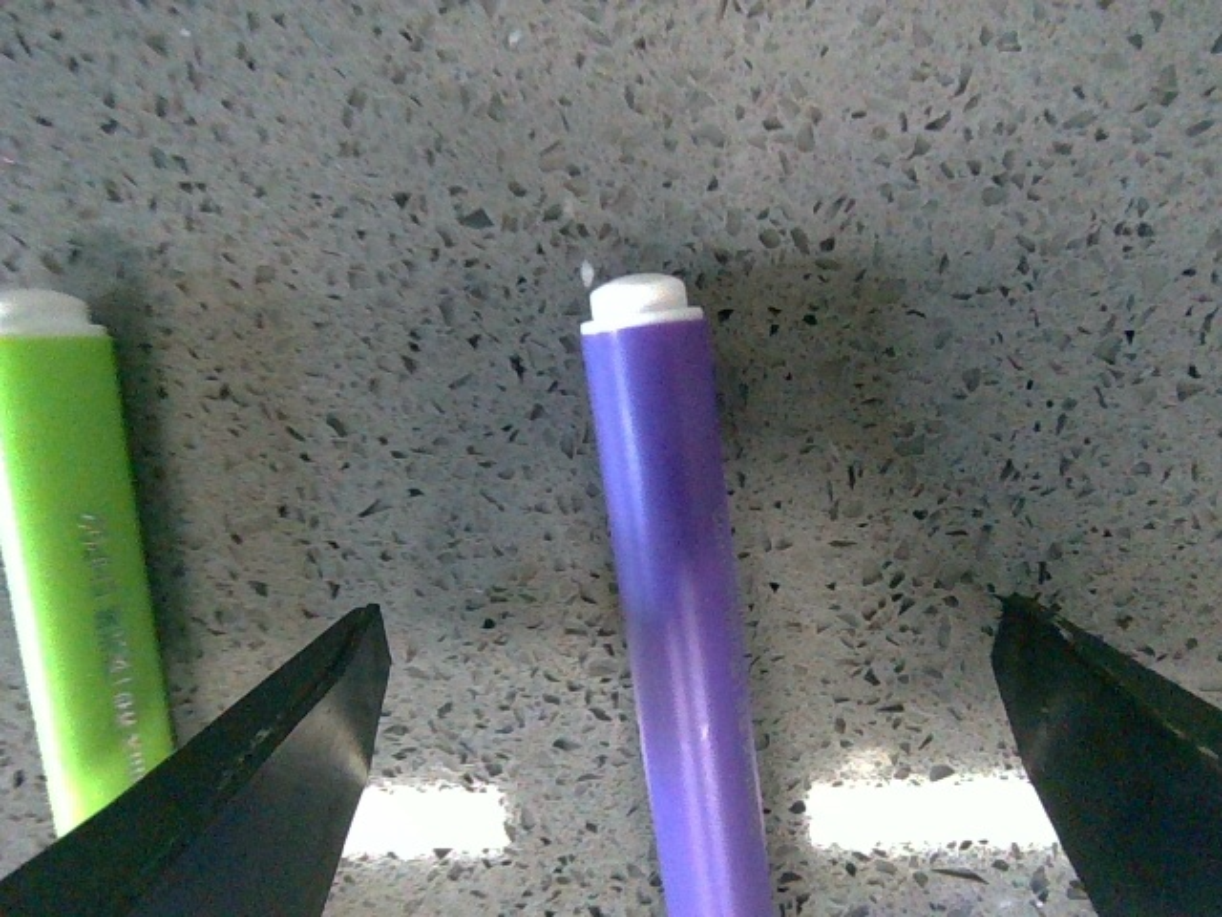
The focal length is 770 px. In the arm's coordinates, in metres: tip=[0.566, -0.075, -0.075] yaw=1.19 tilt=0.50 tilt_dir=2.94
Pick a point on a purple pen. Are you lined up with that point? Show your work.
Purple pen: pixel (678, 612)
Where the gripper would land: (677, 629)
Offset right in the picture ≈ 0.000 m
Offset up in the picture ≈ 0.003 m
Picture right, in the arm's axes = (cos(yaw), sin(yaw)) = (cos(1.19), sin(1.19)) = (0.372, 0.928)
Picture up, in the arm's axes = (-sin(yaw), cos(yaw)) = (-0.928, 0.372)
Move = offset right × picture right + offset up × picture up = 0.000 × (0.372, 0.928) + 0.003 × (-0.928, 0.372) = (-0.003, 0.001) m
New position = tip + move = (0.566, -0.075) + (-0.003, 0.001) = (0.563, -0.074) m
Distance to move = √((-0.003)² + 0.001²) = 0.003 m
Lined up (within 0.02 m)? 0.003 < 0.02, so yes
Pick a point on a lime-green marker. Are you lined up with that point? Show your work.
Lime-green marker: pixel (83, 554)
Where the gripper would land: (677, 629)
Offset right in the picture ≈ -0.080 m
Offset up in the picture ≈ 0.008 m
Picture right, in the arm's axes = (cos(yaw), sin(yaw)) = (cos(1.19), sin(1.19)) = (0.372, 0.928)
Picture up, in the arm's axes = (-sin(yaw), cos(yaw)) = (-0.928, 0.372)
Move = offset right × picture right + offset up × picture up = -0.080 × (0.372, 0.928) + 0.008 × (-0.928, 0.372) = (-0.037, -0.071) m
New position = tip + move = (0.566, -0.075) + (-0.037, -0.071) = (0.529, -0.146) m
Distance to move = √((-0.037)² + (-0.071)²) = 0.080 m
Lined up (within 0.02 m)? 0.080 ≥ 0.02, so no
